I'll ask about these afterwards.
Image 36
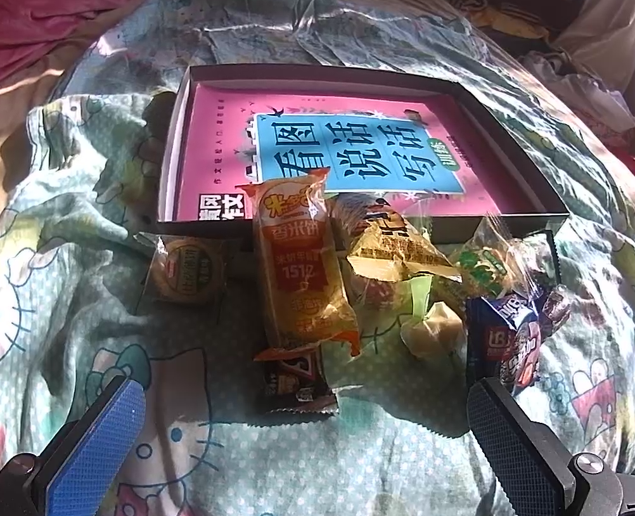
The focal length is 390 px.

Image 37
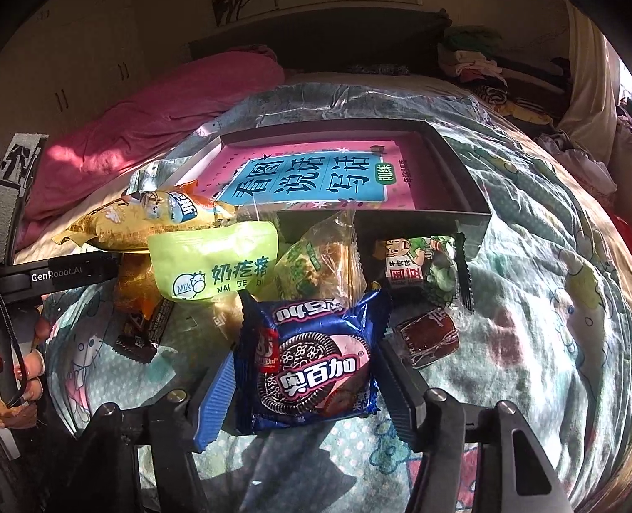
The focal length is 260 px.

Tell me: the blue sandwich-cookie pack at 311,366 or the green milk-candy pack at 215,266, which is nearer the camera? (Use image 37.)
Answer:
Between the blue sandwich-cookie pack at 311,366 and the green milk-candy pack at 215,266, the one that comes first in depth is the blue sandwich-cookie pack.
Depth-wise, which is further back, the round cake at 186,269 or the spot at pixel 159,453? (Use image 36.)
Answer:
Between the round cake at 186,269 and the spot at pixel 159,453, the object deeper in the scene is the round cake at 186,269.
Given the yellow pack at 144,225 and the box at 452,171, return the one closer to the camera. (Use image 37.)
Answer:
Between the yellow pack at 144,225 and the box at 452,171, the lens is nearest to the yellow pack.
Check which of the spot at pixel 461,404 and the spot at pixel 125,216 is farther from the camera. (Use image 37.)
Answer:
Of the spot at pixel 461,404 and the spot at pixel 125,216, the one with the larger depth is the spot at pixel 125,216.
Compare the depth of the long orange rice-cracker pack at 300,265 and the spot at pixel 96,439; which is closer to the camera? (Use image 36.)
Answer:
Weighing the long orange rice-cracker pack at 300,265 against the spot at pixel 96,439 for camera distance, the nearer is the spot at pixel 96,439.
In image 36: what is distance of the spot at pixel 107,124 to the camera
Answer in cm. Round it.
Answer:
The camera depth at the spot at pixel 107,124 is 29 cm.
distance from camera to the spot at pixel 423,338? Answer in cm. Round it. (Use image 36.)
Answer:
The picture puts the spot at pixel 423,338 at a depth of 20 cm.
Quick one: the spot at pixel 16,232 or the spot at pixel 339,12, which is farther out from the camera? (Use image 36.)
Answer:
For the spot at pixel 339,12 versus the spot at pixel 16,232, the deeper object is the spot at pixel 339,12.
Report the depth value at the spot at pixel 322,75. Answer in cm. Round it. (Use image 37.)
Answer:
The spot at pixel 322,75 lies at roughly 136 cm from the camera.
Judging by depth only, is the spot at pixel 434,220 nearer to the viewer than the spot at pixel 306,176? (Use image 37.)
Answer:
yep
